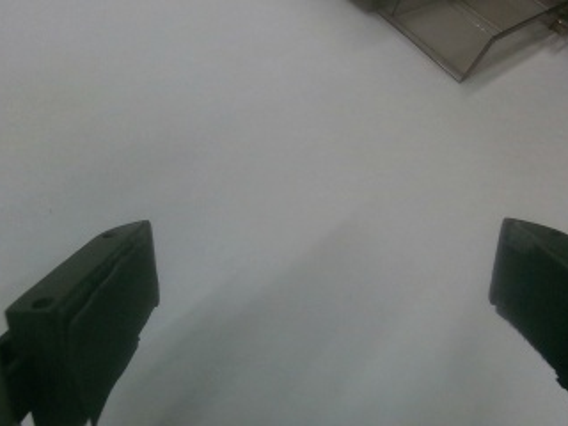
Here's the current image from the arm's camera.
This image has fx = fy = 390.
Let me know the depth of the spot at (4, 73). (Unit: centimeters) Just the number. 17.1
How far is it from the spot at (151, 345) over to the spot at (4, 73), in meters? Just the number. 0.142
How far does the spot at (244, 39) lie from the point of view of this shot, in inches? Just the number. 8.4
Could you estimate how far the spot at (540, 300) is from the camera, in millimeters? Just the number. 77
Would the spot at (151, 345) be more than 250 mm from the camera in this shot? no
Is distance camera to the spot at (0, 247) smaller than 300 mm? yes
